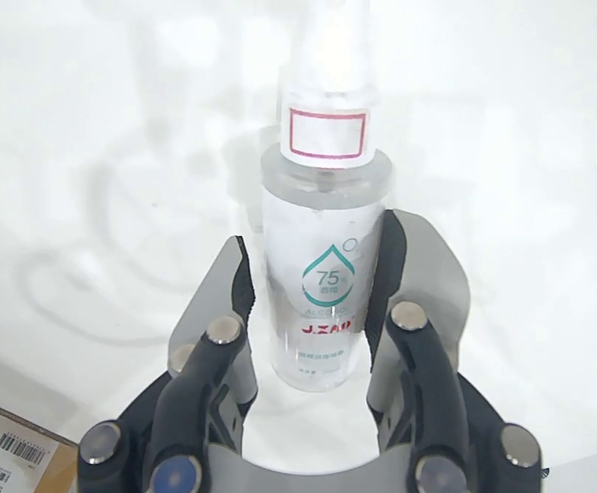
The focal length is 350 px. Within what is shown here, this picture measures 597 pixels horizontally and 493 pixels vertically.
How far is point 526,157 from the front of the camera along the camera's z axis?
0.119 meters

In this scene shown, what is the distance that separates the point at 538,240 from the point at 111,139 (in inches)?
6.66

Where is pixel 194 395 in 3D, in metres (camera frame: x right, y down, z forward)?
(-0.021, 0.030, 0.075)

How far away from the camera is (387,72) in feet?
0.344

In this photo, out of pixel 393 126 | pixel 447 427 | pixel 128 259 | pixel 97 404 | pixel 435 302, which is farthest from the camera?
pixel 97 404

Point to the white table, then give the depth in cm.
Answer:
(51, 55), 10.9 cm

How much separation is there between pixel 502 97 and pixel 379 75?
41 millimetres

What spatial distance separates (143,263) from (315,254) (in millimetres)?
95

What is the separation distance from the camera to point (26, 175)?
0.451 ft

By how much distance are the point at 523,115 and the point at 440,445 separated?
104 millimetres

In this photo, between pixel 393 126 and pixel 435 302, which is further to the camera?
pixel 393 126

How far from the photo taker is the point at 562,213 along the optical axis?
0.131 metres

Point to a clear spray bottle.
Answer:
(323, 195)

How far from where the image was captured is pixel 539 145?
0.116 meters

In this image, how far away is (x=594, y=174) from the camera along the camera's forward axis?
0.121m

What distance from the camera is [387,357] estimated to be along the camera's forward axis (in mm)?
84

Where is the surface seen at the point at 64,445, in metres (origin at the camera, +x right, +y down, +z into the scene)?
(-0.163, 0.138, 0.261)

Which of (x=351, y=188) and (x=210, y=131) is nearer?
(x=351, y=188)

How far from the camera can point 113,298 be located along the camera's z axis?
17.8 centimetres
